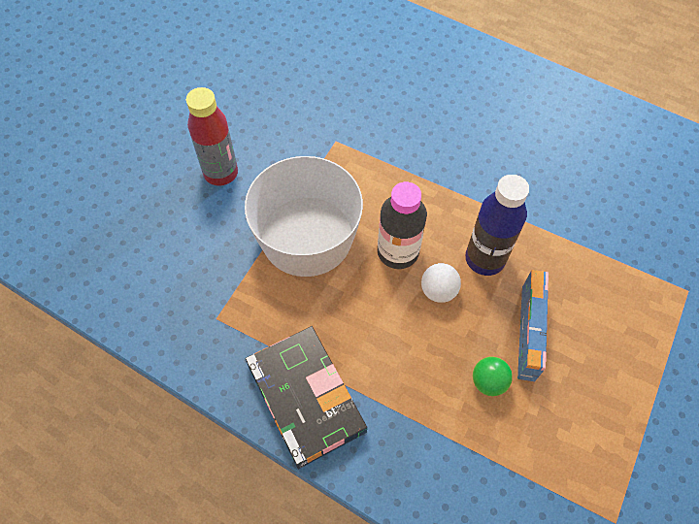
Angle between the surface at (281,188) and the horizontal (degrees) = 81
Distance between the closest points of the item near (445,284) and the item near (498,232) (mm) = 27
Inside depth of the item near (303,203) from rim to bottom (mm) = 67
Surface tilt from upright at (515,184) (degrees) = 90
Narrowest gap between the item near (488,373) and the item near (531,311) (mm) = 11
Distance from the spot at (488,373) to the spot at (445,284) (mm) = 104
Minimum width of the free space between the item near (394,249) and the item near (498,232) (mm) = 53
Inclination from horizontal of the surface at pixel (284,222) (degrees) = 0
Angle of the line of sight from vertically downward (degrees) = 28
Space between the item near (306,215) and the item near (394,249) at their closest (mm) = 20
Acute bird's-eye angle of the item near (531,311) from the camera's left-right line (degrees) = 80
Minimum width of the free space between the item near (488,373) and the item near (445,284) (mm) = 74
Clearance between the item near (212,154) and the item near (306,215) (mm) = 58
